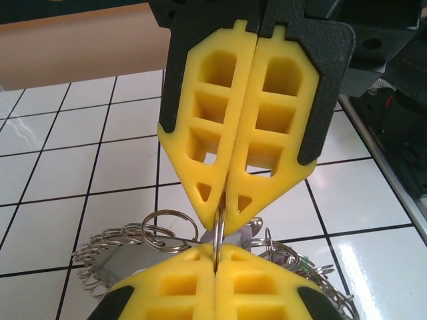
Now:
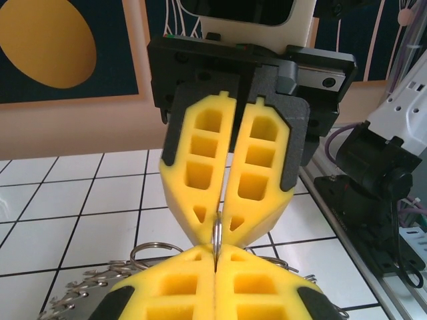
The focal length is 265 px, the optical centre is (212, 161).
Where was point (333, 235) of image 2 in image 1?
[368, 155]
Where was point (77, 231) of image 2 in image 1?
[100, 158]
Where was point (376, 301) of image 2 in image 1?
[410, 221]
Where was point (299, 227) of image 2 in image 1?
[330, 147]
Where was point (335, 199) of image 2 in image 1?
[374, 116]
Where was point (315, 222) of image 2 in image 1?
[349, 142]
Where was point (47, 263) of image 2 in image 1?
[76, 189]
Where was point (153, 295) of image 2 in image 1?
on the gripper
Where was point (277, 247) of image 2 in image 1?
hidden
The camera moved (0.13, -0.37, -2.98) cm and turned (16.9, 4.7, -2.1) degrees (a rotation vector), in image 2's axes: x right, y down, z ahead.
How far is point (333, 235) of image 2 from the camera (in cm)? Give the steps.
Match in image 1: (368, 155)
Lens distortion: small
Without the rotation = (368, 155) rotated by (-16.9, -4.7, 2.1) degrees = (344, 239)
Parallax in x = 344 − 333 = 11 px
Pixels from centre = 344 − 212 = 132 px
Depth = (focal length × move right − pixels from centre × move ahead) ÷ parallax = (265 × 0.13 − 132 × (-2.98)) ÷ 11 = (34.45 − (-393.36)) ÷ 11 = 427.81 ÷ 11 = 38.9 cm
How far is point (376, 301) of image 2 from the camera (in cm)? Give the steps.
Match in image 1: (410, 221)
Lens distortion: small
Without the rotation = (410, 221) rotated by (-16.9, -4.7, 2.1) degrees = (395, 313)
Parallax in x = 395 − 376 = 19 px
Pixels from centre = 395 − 212 = 183 px
Depth = (focal length × move right − pixels from centre × move ahead) ÷ parallax = (265 × 0.13 − 183 × (-2.98)) ÷ 19 = (34.45 − (-545.34)) ÷ 19 = 579.79 ÷ 19 = 30.5 cm
